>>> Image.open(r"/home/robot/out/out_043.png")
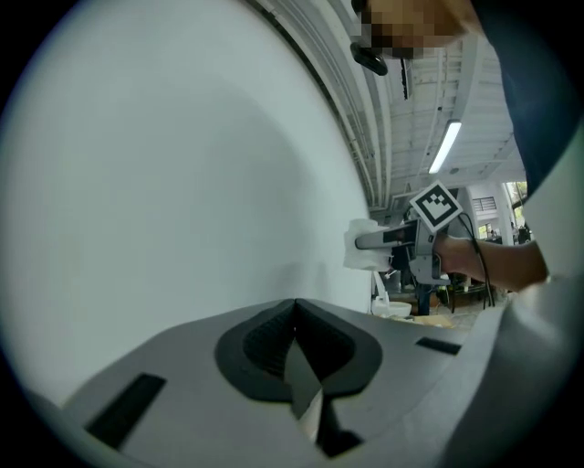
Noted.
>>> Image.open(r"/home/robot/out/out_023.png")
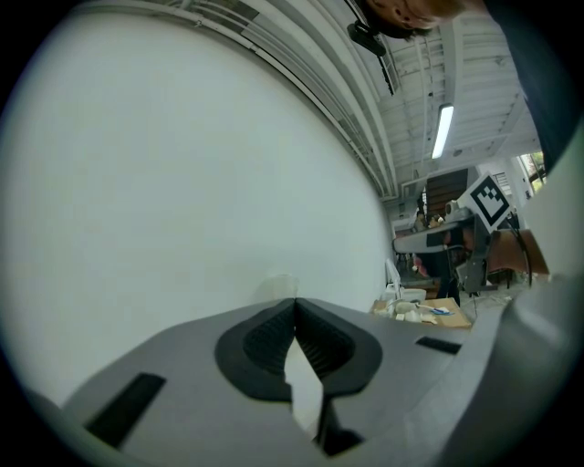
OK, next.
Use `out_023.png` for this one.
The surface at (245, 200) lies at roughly 36.9cm from the camera.
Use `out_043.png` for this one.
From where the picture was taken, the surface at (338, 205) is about 59.6cm away.
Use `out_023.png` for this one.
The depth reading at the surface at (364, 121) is 104.9cm.
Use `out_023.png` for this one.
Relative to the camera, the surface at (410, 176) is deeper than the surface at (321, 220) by 174.1cm.
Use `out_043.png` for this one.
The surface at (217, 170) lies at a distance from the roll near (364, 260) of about 27.2cm.
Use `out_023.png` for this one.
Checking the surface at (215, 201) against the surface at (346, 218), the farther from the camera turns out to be the surface at (346, 218).
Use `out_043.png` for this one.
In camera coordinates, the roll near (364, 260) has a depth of 23.9cm.
